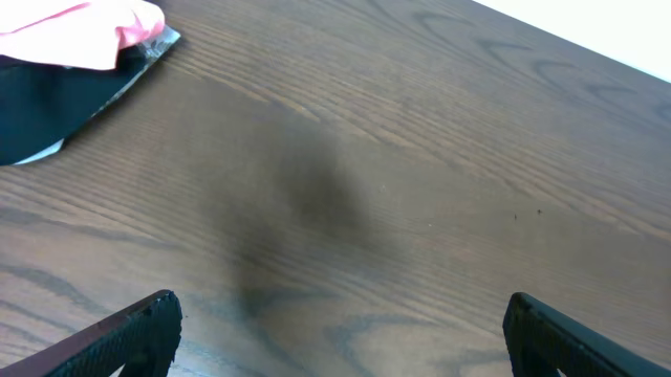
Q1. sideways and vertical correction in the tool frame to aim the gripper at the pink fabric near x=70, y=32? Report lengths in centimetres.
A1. 20.7cm to the left / 6.6cm up

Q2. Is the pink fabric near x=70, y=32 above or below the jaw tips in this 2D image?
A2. above

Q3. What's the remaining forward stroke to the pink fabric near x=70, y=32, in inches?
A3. 8.5in

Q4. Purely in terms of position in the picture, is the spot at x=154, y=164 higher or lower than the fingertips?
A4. higher

